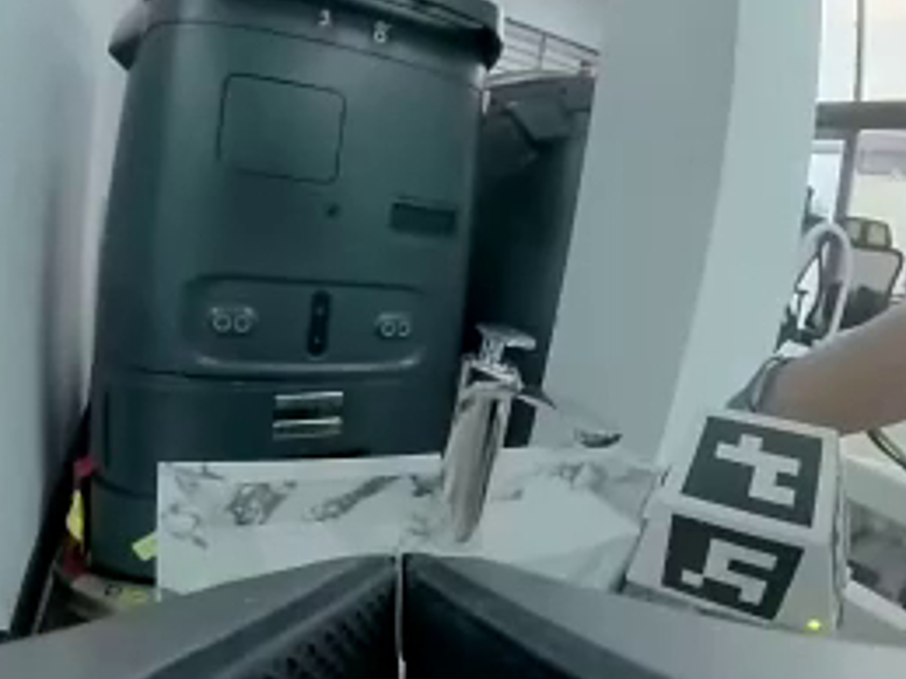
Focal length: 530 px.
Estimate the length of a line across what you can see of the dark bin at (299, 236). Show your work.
Physical size ≈ 54.5 cm
Opposite edges: (103, 245), (470, 270)
Size in the image = √((470 - 103)² + (270 - 245)²) = 368 px
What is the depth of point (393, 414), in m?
0.82
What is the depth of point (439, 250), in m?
0.81
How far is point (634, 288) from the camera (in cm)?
67.2
